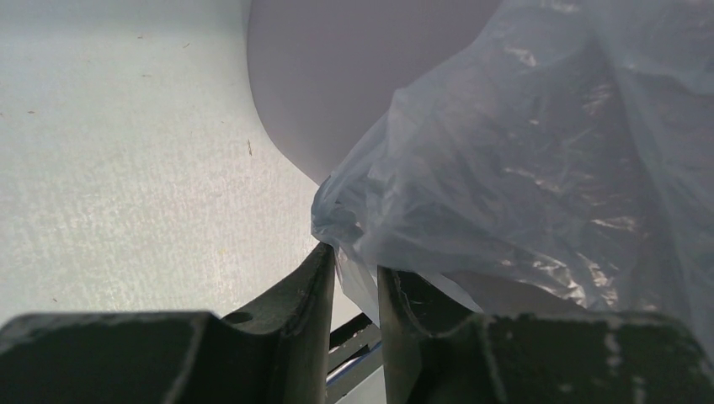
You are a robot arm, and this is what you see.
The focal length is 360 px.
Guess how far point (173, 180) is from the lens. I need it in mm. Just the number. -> 198
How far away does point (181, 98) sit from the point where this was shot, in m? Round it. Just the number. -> 0.18
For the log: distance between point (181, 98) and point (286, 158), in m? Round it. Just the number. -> 0.08
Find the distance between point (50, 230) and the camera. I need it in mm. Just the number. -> 168
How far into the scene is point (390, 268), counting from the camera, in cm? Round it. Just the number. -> 11
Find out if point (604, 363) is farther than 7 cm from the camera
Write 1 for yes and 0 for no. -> 0
